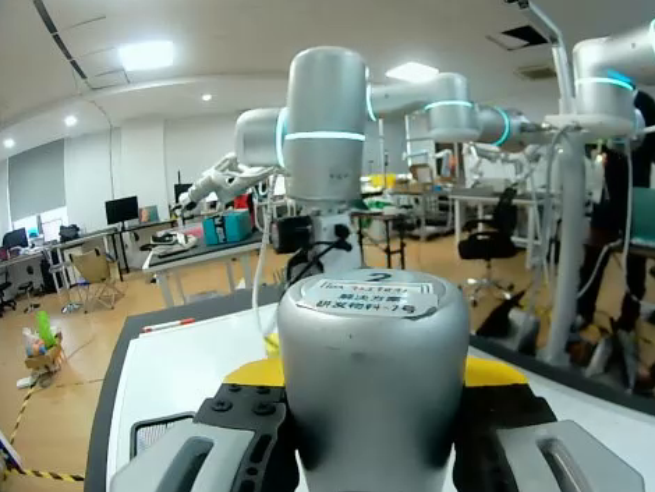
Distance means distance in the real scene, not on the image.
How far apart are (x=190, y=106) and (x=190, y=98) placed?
386 mm

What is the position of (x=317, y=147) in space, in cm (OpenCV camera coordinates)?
(-1.4, -10.9, 31.5)

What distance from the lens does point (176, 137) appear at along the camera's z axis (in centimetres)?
437.5

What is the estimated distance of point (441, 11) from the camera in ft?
6.556

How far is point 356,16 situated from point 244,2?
1.093 meters

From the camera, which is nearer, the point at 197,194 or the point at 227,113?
the point at 197,194

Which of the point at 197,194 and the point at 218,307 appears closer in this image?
the point at 218,307

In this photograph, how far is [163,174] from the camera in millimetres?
4379

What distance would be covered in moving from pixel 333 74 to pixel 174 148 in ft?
16.782

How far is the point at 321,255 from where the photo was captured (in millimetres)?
349

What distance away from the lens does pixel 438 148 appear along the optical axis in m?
5.508

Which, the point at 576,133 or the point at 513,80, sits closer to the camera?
the point at 576,133

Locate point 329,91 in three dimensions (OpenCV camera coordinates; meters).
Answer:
(-0.003, -0.172, 0.298)

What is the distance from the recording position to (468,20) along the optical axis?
2063 mm

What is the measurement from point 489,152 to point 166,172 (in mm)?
5040

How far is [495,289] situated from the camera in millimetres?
2174

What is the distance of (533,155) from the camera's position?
2.770 metres
